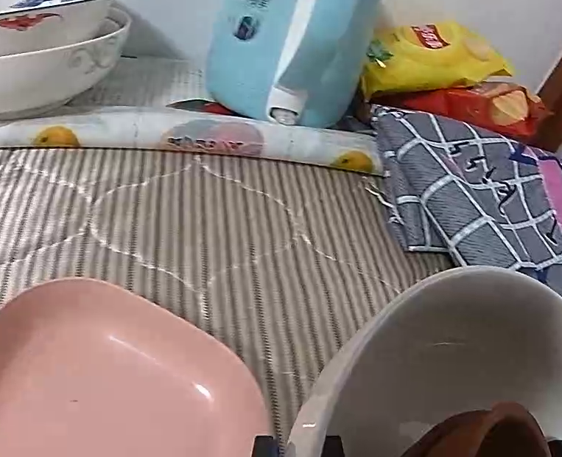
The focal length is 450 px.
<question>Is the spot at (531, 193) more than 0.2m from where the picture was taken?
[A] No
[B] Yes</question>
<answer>B</answer>
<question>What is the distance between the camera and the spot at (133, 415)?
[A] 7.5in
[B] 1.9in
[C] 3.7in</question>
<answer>A</answer>
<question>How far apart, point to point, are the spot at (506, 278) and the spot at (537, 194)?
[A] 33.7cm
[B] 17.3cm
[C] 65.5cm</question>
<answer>A</answer>
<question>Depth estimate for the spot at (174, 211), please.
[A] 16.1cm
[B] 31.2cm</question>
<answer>B</answer>
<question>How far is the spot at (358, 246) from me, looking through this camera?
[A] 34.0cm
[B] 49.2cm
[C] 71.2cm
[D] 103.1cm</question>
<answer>A</answer>
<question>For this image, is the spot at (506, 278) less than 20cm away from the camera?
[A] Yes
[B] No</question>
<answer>A</answer>
